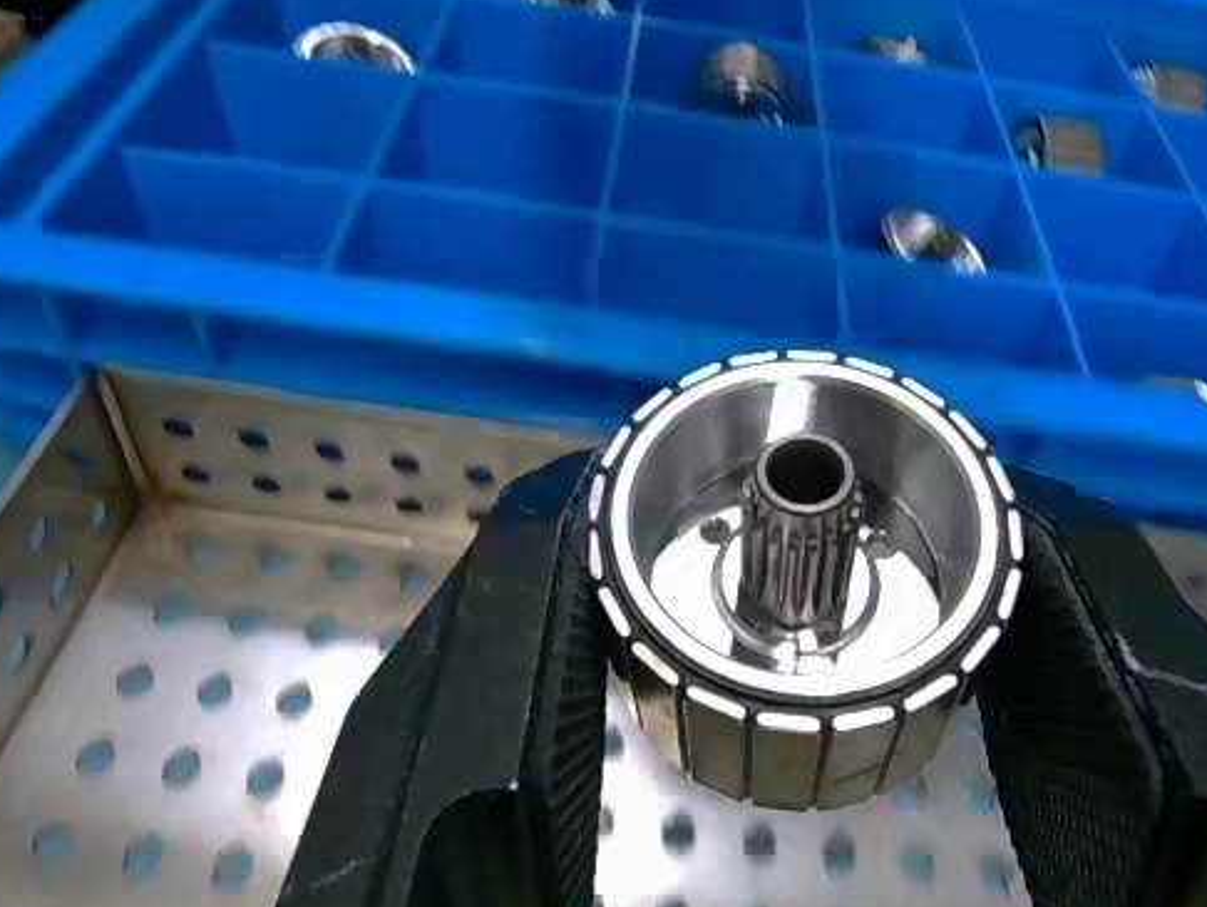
Prompt: Along the viewing direction, how far away is the roller? A rough figure will do.
Response: 8 cm

Prompt: Looking at the picture, what's the actual width of the roller? A rough figure will do.
Response: 3 cm

